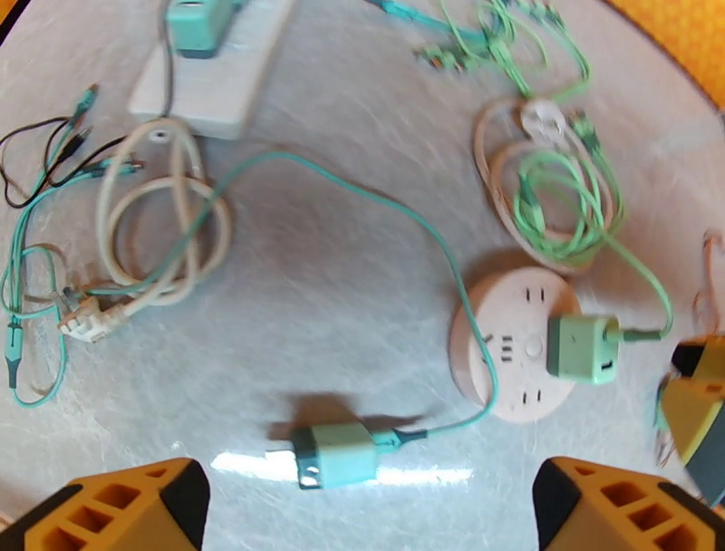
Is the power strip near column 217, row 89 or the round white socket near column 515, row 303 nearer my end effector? round white socket
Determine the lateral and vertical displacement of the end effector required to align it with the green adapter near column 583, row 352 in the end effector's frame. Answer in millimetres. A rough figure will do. right by 129 and down by 40
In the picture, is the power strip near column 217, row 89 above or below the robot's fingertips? above
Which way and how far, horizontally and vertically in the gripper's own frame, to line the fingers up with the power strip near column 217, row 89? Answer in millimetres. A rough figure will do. left by 86 and up by 103
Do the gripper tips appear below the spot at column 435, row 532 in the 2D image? no
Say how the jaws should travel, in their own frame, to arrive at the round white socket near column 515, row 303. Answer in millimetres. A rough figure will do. right by 93, down by 26 and forward by 139
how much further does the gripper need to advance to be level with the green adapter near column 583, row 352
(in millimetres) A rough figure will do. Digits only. 101
